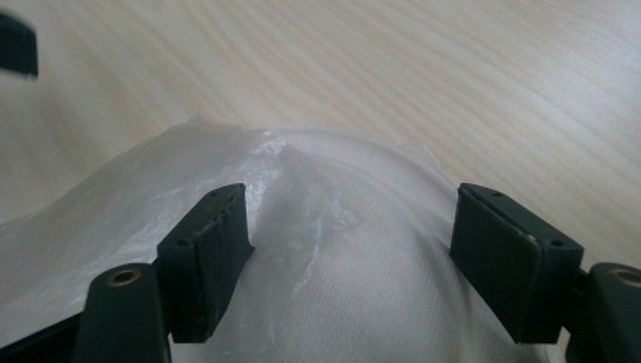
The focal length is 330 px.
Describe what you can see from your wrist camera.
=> My two dark gripper fingers reach in from the lower left and lower right, on either side of a white, partly shiny and translucent item. It rests on a surface with a pale wood grain. A small part of something dark also shows at the upper left edge.
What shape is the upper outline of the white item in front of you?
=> Its upper outline is a rounded, uneven arch.
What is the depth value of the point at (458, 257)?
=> Approx. 10.1cm.
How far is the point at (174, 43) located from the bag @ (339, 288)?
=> Approx. 17.8cm.
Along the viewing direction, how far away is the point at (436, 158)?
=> Approx. 16.7cm.
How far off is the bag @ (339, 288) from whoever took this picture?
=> Approx. 11.8cm.
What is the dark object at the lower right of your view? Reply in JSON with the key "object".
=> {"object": "gripper finger"}
